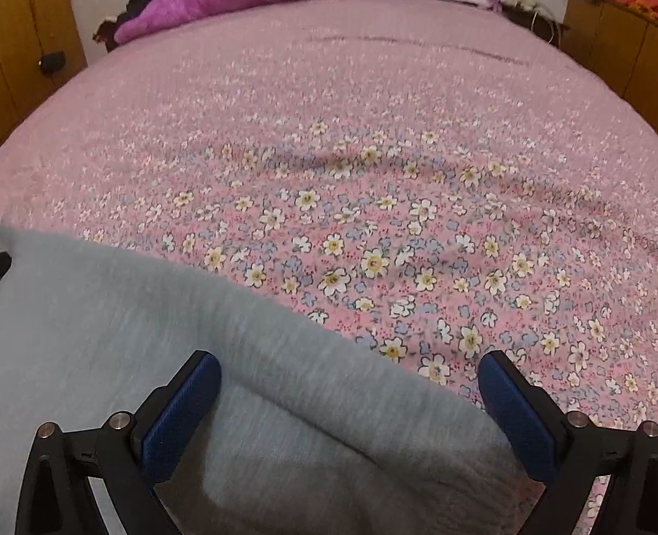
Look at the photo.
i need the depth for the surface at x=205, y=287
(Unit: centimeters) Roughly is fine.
11 centimeters
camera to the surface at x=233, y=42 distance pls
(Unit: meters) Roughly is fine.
0.39 meters
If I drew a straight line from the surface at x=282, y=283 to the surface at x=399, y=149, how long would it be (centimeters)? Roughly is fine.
11 centimeters
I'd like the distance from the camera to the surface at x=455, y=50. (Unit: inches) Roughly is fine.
13 inches
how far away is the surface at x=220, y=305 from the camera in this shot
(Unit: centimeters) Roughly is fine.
10 centimeters
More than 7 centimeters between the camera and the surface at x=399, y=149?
Yes
